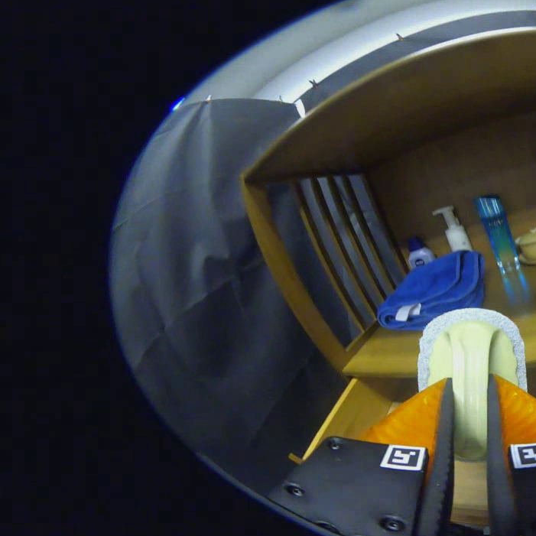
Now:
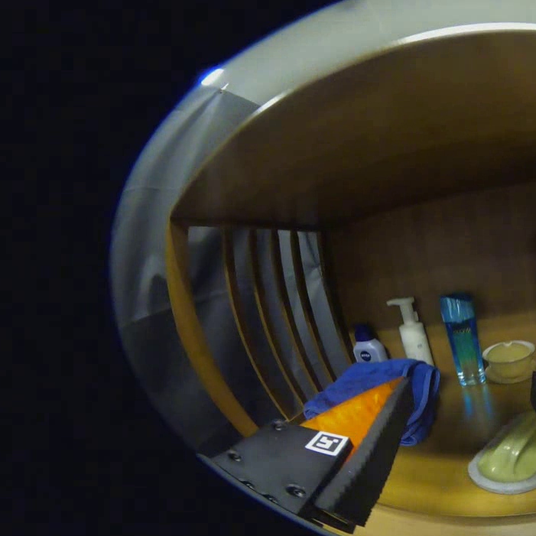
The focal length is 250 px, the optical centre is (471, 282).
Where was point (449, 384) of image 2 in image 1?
[491, 273]
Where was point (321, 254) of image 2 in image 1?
[368, 190]
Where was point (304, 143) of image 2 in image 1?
[364, 101]
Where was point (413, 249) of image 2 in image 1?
[447, 173]
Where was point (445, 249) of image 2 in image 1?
[473, 169]
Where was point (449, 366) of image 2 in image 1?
[490, 258]
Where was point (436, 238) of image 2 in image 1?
[464, 161]
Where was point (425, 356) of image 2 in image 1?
[469, 249]
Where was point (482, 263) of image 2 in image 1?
[504, 176]
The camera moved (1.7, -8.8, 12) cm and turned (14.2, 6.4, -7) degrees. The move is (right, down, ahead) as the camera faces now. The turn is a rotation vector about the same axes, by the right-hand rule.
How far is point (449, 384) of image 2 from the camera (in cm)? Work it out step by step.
Match in image 1: (491, 273)
Lens distortion: too large to triangulate
Estimated depth ≈ 35.9 cm
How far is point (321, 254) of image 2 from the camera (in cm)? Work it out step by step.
Match in image 1: (368, 190)
Lens distortion: too large to triangulate
Estimated depth ≈ 43.5 cm
